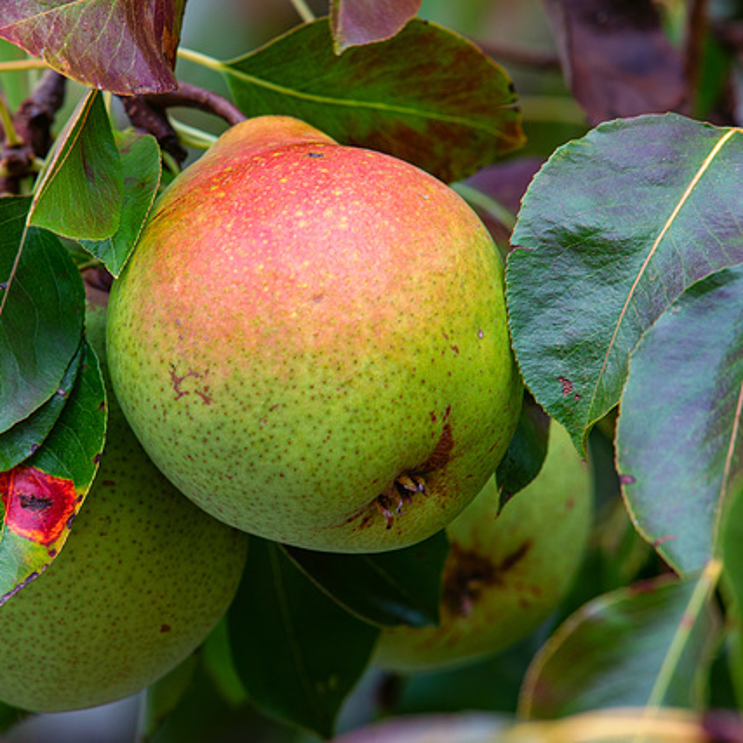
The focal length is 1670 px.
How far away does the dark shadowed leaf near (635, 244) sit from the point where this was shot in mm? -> 308 mm
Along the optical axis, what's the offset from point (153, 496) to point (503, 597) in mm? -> 69 mm
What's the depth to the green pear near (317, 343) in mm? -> 291 mm
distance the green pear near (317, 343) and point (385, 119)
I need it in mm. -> 92 mm
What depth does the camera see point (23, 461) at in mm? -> 321 mm
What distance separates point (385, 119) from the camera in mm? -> 367 mm
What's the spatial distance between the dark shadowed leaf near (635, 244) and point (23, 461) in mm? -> 123 mm
